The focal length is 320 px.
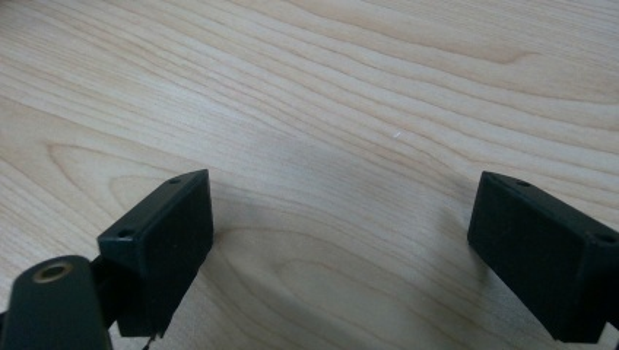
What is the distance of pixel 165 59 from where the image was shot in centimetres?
13.8

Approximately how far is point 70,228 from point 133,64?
73 mm

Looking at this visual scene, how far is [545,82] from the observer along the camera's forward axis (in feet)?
0.424

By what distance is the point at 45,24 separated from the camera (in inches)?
5.87

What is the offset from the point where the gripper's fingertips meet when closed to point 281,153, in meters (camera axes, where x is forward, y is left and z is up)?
(0.003, 0.019, 0.014)

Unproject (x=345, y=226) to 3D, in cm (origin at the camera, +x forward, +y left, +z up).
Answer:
(10.3, -1.2, -1.7)

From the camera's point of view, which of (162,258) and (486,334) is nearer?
(162,258)

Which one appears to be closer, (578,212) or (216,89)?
(578,212)

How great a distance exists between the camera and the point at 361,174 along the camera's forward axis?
0.364ft

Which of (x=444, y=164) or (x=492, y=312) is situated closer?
(x=492, y=312)

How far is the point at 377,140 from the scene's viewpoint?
11.7 cm

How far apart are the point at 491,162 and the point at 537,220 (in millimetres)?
50

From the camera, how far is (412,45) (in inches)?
5.50

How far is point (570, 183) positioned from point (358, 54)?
9.3cm

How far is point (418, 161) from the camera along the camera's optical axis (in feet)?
0.371

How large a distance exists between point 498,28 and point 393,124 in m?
0.077

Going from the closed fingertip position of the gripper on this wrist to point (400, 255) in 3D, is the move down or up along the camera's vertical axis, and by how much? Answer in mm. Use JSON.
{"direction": "down", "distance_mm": 19}

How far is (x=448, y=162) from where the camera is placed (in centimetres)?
11.3

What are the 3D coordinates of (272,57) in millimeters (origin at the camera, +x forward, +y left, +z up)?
(137, 16, 51)

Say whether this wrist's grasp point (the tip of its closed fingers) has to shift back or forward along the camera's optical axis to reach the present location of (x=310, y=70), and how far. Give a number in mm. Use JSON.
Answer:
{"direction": "forward", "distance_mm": 21}

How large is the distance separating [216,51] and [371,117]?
74 millimetres

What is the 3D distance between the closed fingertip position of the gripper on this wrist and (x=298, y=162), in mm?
17

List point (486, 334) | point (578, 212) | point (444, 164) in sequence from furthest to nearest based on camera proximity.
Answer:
point (444, 164), point (486, 334), point (578, 212)

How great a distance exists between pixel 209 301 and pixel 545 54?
0.165 m

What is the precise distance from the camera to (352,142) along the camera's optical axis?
4.60 inches

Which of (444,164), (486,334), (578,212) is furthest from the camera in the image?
(444,164)

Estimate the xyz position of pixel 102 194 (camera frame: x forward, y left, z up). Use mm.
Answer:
(109, 71, -7)
